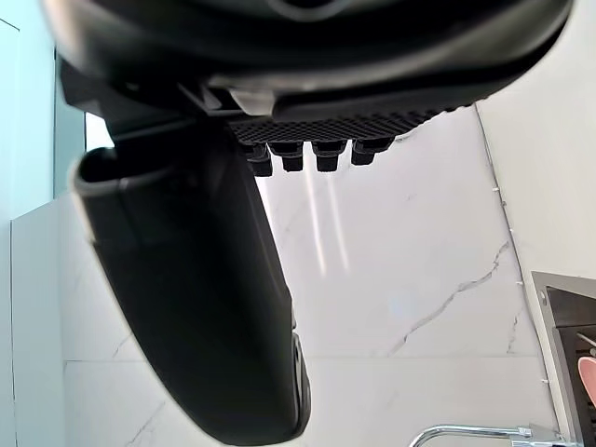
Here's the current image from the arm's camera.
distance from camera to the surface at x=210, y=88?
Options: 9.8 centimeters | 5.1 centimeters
5.1 centimeters
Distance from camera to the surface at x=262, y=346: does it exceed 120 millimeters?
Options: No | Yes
No
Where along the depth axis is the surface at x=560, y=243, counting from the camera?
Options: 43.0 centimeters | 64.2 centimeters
43.0 centimeters
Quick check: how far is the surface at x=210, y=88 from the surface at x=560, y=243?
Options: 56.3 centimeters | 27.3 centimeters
56.3 centimeters
